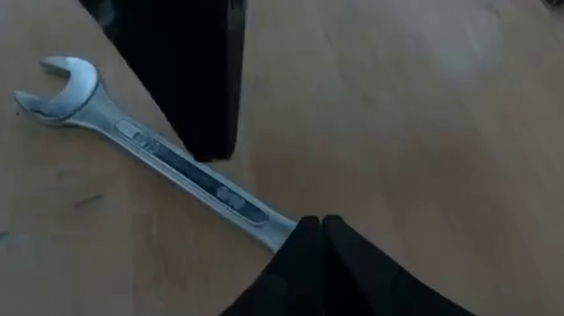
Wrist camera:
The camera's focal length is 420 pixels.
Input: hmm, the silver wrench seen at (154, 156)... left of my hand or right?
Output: left
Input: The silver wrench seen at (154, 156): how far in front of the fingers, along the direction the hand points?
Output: 3.9 centimetres
